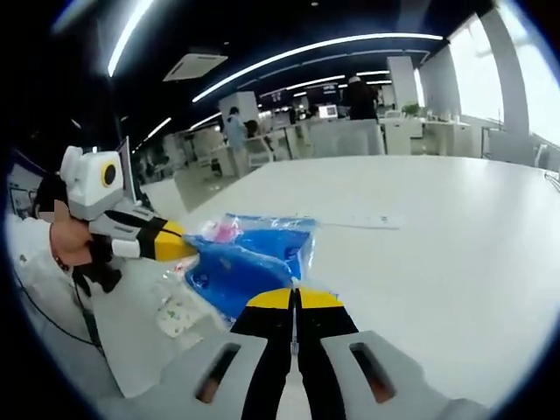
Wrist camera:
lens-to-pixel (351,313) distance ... 8.5 in
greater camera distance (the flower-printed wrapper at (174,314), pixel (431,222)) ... Pixel (431,222)
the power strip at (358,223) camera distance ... 15.8 in
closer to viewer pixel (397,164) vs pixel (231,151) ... Pixel (397,164)
